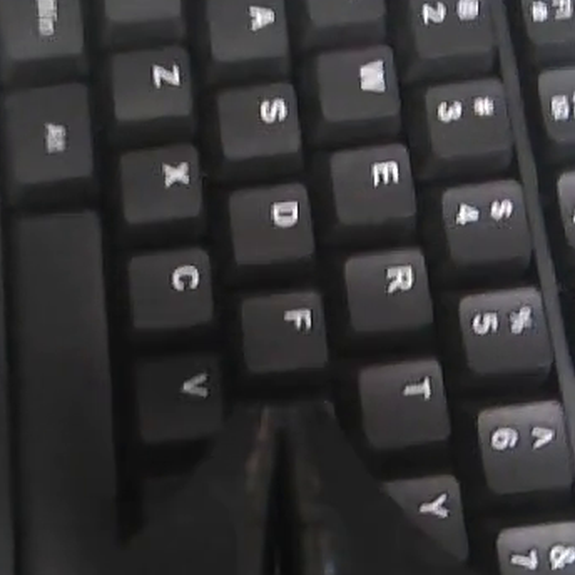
The lateral shift required before the jaws line up with the keyboard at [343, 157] is 1.3 cm to the right.
In the tool frame, the up-or-down offset from the tool line to the keyboard is 4.1 cm up.
In this image, the depth of the keyboard is roughly 15.2 cm.
